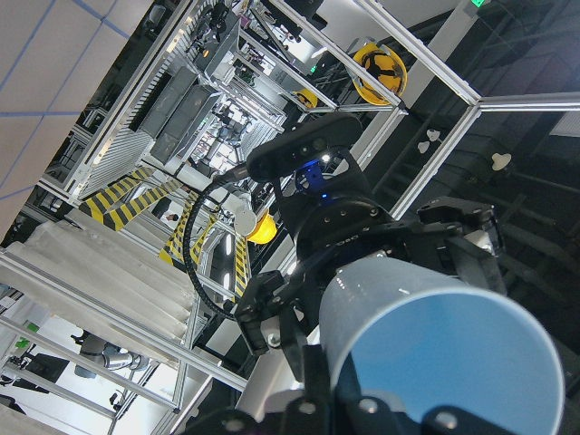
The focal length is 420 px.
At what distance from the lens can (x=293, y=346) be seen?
18.8 cm

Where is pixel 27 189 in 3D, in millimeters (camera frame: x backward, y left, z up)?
(-1129, 713, 79)

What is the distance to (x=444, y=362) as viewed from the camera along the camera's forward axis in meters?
0.192

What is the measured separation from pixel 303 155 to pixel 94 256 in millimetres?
2736

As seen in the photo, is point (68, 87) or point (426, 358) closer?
point (426, 358)

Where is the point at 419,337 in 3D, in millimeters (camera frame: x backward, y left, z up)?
(-202, -61, -57)

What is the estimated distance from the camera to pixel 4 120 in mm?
759

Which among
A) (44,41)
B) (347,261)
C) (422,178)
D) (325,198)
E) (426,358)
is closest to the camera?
(426,358)

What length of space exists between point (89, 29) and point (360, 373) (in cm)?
90.7

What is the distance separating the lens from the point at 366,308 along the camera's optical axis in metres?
0.134

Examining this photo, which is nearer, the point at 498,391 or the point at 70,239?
the point at 498,391

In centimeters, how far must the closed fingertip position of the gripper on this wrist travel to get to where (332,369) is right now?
2.5

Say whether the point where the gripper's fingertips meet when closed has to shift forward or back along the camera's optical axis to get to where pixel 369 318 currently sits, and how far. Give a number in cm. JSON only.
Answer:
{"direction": "back", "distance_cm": 3.4}

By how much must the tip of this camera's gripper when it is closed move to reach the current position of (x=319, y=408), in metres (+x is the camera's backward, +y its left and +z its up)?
(0.047, 0.005, 0.007)

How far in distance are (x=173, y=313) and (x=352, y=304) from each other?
2.928 metres

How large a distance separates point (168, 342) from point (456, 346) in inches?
51.54

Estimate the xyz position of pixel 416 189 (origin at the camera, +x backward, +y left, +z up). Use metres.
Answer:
(-1.324, -0.390, 0.093)

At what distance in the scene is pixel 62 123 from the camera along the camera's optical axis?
106.0cm

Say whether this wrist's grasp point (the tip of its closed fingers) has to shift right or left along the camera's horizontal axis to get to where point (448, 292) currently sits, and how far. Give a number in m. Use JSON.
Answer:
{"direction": "right", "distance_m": 0.035}

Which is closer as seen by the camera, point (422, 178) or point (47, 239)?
point (422, 178)

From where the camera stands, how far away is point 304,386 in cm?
13.1

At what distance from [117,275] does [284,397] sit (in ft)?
9.248

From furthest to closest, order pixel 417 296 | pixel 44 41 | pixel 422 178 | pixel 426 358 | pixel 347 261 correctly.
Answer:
pixel 422 178 → pixel 44 41 → pixel 347 261 → pixel 426 358 → pixel 417 296

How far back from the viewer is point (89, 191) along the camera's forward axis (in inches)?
77.89

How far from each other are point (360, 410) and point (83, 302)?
4.439ft

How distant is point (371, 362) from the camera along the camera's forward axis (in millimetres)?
204

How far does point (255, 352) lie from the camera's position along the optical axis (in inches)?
8.74
